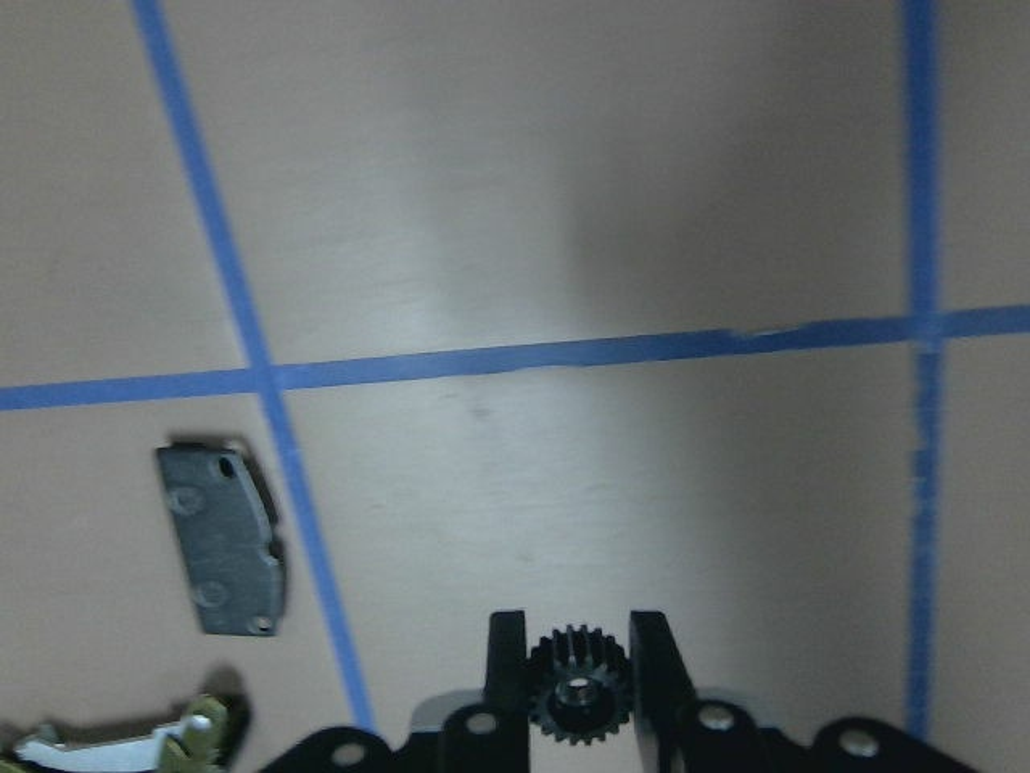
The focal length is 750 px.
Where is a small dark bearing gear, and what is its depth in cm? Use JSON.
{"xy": [581, 699], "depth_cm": 15.8}
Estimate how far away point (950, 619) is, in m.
0.30
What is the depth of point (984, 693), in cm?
30.8
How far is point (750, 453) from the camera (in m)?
0.28
